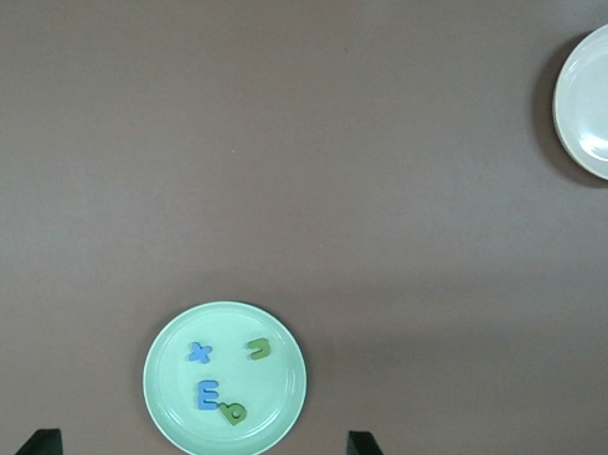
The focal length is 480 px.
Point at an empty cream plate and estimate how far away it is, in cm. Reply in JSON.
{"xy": [597, 99], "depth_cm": 59.3}
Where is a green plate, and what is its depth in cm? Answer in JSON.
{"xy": [274, 389], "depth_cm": 61.2}
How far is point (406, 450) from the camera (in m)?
0.626
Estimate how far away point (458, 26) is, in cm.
60.0
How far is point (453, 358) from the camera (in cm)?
62.1
